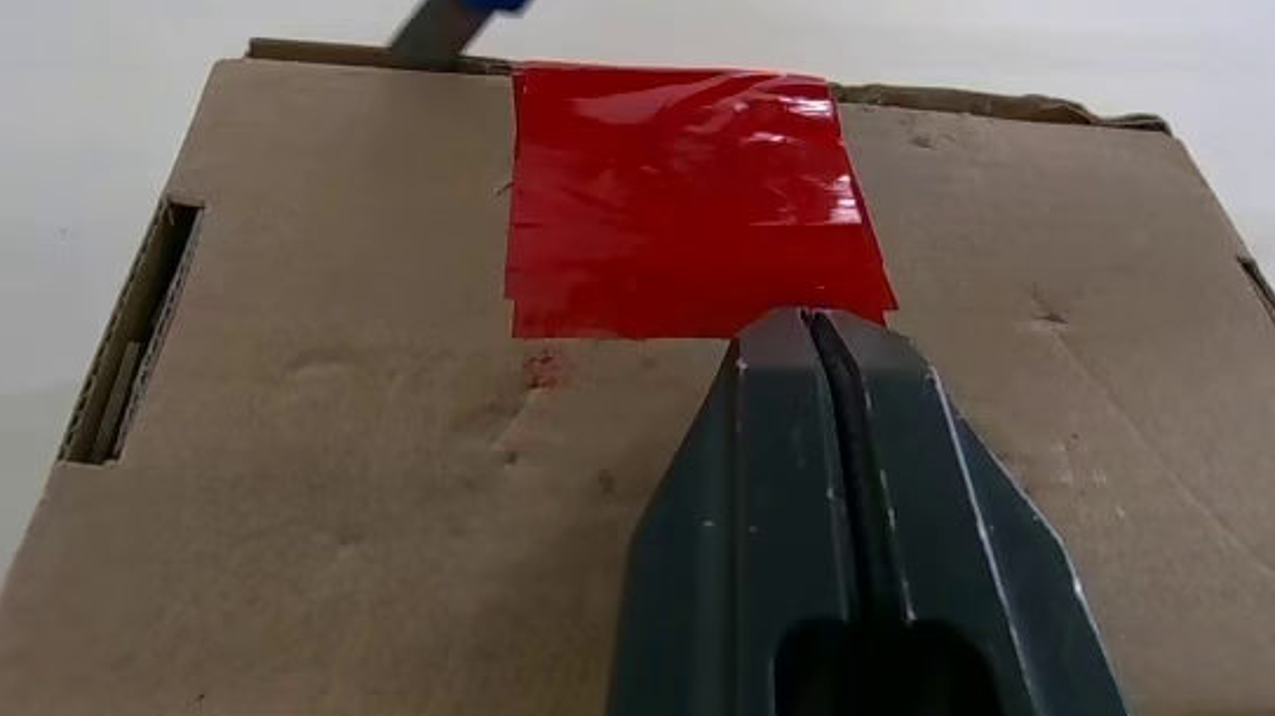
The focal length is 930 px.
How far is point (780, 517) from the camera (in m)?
0.066
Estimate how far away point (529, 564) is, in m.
0.084
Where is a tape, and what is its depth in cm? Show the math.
Position in the image: (691, 200)
Opposite edges: (509, 200), (864, 206)
Size in pixels = √((864 - 509)² + (206 - 200)²) = 355 px
Actual size ≈ 4.5 cm
Distance from the camera = focal length · actual size / size in pixels = 930 · 4.5 / 355 = 11.8 cm
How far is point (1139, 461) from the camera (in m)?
0.104
